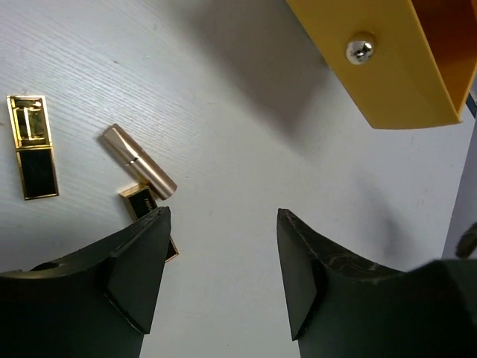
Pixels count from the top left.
Which is farther from the spot the photo was taken from, the rose-gold lipstick at (139, 162) or the gold-black lipstick at (31, 147)?
Answer: The rose-gold lipstick
How much length does the gold-black lipstick at (31, 147) have?
Answer: 0.073 m
How far is it from the gold-black lipstick at (31, 147) over to the rose-gold lipstick at (139, 162)?
Answer: 0.079 m
